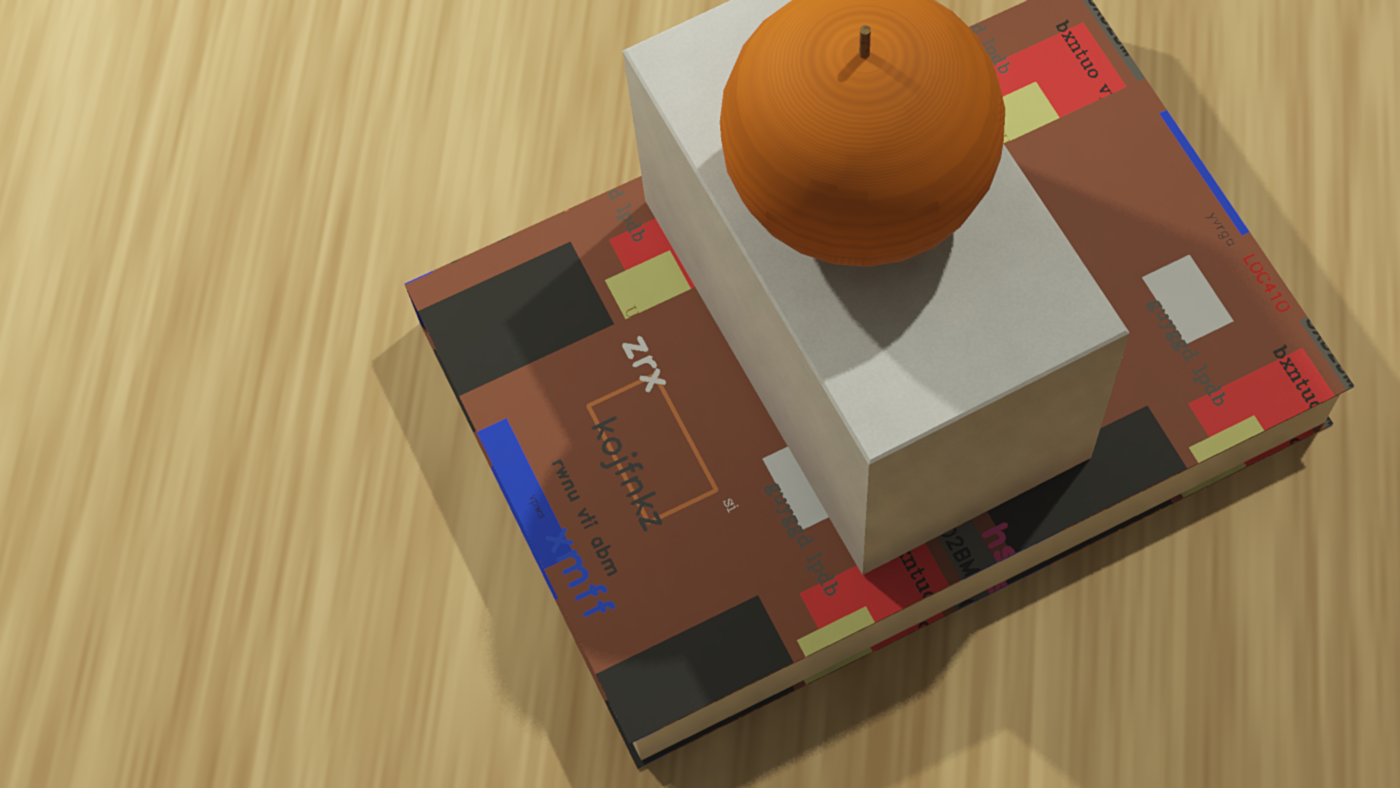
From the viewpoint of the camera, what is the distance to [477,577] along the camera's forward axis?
25.31 inches

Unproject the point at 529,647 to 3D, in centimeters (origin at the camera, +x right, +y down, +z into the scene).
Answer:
(-4.9, 7.3, 63.4)

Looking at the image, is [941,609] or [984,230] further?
[941,609]

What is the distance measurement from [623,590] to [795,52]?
0.174 meters

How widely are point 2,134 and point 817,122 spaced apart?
0.331 meters

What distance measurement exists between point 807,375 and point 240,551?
7.81 inches

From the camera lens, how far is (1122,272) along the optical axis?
0.640 m

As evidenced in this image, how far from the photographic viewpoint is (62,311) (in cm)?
68.5

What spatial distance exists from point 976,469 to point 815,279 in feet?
0.229

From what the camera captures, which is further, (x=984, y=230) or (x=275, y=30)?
(x=275, y=30)

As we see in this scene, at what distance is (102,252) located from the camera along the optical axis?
0.692 meters

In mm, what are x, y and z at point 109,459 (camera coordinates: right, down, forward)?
(-179, 20, 664)

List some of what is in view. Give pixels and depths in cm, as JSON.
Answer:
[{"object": "box", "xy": [888, 348], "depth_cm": 54.1}]

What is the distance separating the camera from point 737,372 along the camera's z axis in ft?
2.078

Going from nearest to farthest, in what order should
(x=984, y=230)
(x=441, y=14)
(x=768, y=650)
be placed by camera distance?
(x=984, y=230) → (x=768, y=650) → (x=441, y=14)

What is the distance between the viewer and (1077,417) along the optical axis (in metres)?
0.579

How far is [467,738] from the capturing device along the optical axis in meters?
0.624

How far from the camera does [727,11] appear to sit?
582 millimetres
